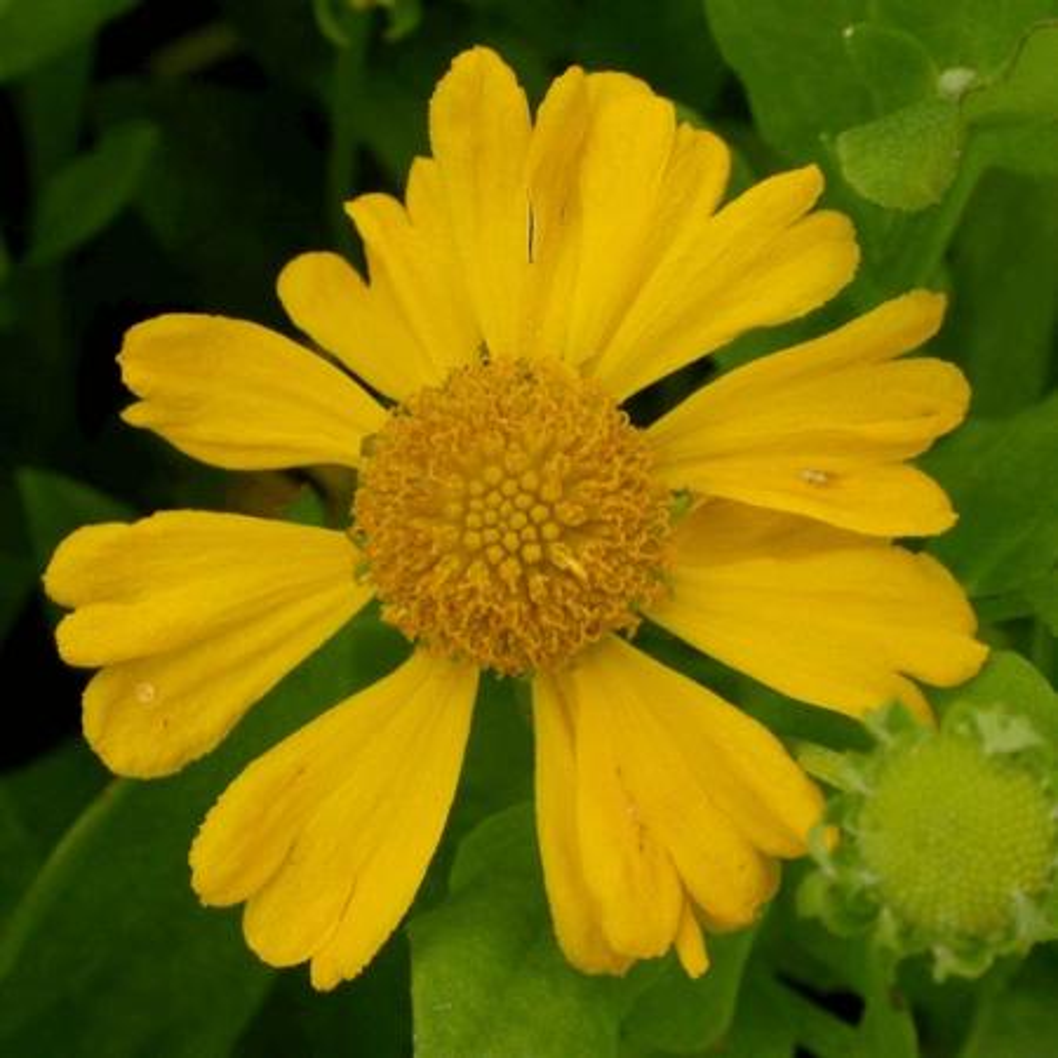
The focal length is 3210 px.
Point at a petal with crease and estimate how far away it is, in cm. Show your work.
Location: (342, 821)
Edge pixels: (250, 943), (457, 664)
Apparent span = √((457 - 250)² + (943 - 664)²) = 347 px
True span ≈ 1.7 cm
Distance from the camera = focal length × true span / apparent span = 3210 × 1.7 / 347 = 15.7 cm
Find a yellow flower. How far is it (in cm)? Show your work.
Location: (534, 527)
Edge pixels: (196, 859), (845, 224)
Apparent span = √((845 - 196)² + (859 - 224)²) = 908 px
True span ≈ 4.3 cm
Distance from the camera = focal length × true span / apparent span = 3210 × 4.3 / 908 = 15.2 cm
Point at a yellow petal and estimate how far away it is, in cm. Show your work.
Location: (817, 610)
Edge pixels: (673, 565), (983, 659)
Apparent span = √((983 - 673)² + (659 - 565)²) = 324 px
True span ≈ 1.5 cm
Distance from the camera = focal length × true span / apparent span = 3210 × 1.5 / 324 = 14.9 cm
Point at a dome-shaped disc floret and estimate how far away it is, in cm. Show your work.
Location: (511, 516)
Edge pixels: (370, 440), (657, 596)
Apparent span = √((657 - 370)² + (596 - 440)²) = 327 px
True span ≈ 1.6 cm
Distance from the camera = focal length × true span / apparent span = 3210 × 1.6 / 327 = 15.7 cm
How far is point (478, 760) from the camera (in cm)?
16.8
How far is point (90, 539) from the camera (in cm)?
15.2
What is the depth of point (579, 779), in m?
0.152
